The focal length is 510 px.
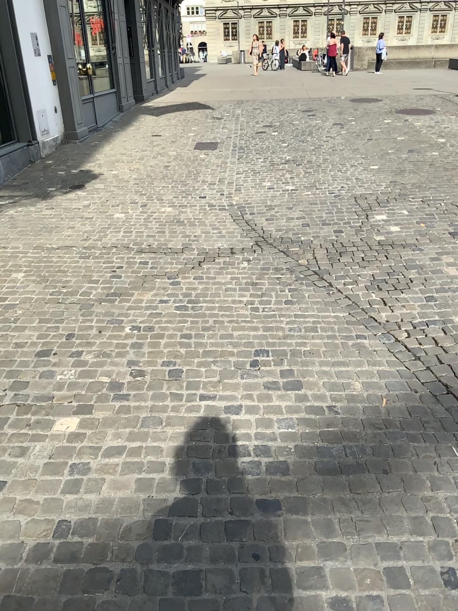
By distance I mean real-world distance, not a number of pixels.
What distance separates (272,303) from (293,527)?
1802 millimetres

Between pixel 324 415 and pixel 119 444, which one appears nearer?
pixel 119 444

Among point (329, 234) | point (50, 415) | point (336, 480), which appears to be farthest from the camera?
point (329, 234)

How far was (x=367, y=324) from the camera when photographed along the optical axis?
315 cm

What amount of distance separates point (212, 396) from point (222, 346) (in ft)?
1.55

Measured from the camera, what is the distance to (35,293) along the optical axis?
354 cm

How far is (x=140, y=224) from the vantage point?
190 inches

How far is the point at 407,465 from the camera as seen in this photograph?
2.09 m

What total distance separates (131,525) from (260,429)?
720 millimetres

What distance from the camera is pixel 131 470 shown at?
2.06m

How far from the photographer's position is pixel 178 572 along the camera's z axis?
1.65 metres

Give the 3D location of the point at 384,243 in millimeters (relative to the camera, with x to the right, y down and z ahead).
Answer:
(1312, -465, 4270)

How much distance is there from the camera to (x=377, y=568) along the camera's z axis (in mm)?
1676

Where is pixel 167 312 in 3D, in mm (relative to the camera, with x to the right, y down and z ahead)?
(-396, 90, 3299)

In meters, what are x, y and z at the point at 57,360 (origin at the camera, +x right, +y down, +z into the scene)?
(-0.94, 0.34, 2.79)

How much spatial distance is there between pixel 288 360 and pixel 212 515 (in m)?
1.13

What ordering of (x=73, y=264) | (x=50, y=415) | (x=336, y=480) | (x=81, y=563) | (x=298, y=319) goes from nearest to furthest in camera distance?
(x=81, y=563), (x=336, y=480), (x=50, y=415), (x=298, y=319), (x=73, y=264)

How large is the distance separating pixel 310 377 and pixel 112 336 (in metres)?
1.19

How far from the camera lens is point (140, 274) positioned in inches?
151

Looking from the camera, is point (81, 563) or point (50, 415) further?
point (50, 415)

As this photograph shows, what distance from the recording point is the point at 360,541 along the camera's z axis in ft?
5.77

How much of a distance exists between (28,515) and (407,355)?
2.05 metres

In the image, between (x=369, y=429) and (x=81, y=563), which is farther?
(x=369, y=429)
